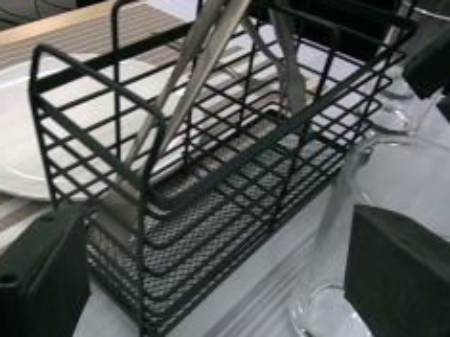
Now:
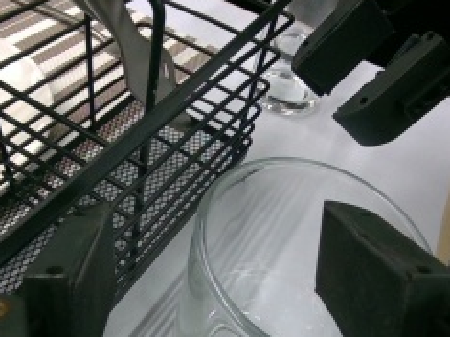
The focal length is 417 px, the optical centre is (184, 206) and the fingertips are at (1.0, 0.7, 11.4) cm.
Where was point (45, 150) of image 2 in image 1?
[208, 141]
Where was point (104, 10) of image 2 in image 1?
[284, 39]
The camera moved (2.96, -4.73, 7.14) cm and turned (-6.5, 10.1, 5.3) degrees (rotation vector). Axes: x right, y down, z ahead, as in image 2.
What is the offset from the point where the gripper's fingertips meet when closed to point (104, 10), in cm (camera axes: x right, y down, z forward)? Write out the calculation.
Same point in image 1: (284, 39)
Lens distortion: small
With the camera's turn undone = (284, 39) rotated by (6.5, -10.1, -5.3) degrees = (194, -20)
Disparity in x = 194 - 104 = 90 px
Pixels from centre = 194 - 184 = 10 px
Depth = (focal length * move right - pixels from centre * move ahead) / disparity = (417 * 2.96 - 10 * 7.14) / 90 = (1234.32 - 71.4) / 90 = 1162.92 / 90 = 12.9 cm
Right of the camera = (x - centre x) * depth / focal length = (104 - 184) * 12.9 / 417 = -2.5 cm
Down from the camera = (y - centre y) * depth / focal length = (10 - 206) * 12.9 / 417 = -6.1 cm
From the fingertips = (right, down, depth) - fingertips = (-2.5, -6.1, 12.9) - (1.0, 0.7, 11.4) = (-3.5, -6.8, 1.5) cm
Between the fingers? no
